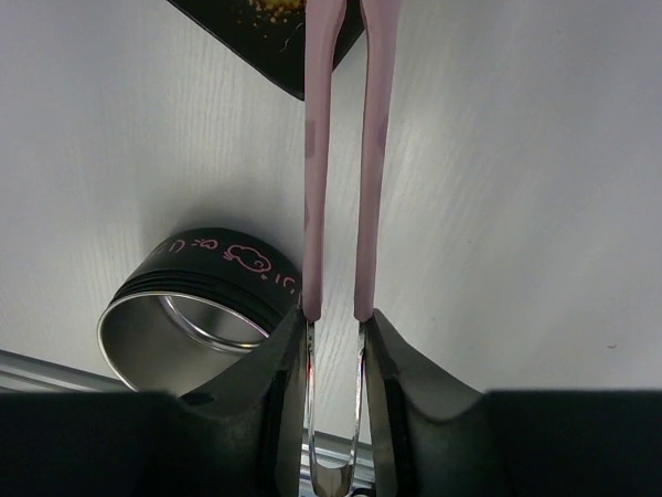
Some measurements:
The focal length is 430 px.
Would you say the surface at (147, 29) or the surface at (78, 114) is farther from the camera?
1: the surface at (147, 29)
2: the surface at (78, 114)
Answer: 2
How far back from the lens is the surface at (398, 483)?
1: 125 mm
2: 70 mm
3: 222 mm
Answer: 2
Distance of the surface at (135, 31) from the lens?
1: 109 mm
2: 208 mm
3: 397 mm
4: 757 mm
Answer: 2
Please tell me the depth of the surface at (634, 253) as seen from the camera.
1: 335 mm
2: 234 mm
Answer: 2
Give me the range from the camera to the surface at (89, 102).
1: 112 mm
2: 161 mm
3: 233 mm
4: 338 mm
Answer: 3
